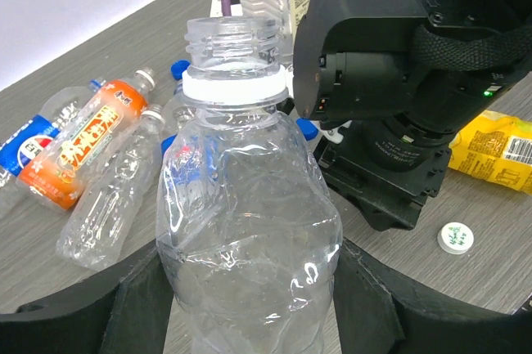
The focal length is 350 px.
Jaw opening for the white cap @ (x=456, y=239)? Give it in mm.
34 mm.

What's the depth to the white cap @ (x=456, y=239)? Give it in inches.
13.3 in.

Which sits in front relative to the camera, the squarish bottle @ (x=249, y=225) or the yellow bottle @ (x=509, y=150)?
The squarish bottle.

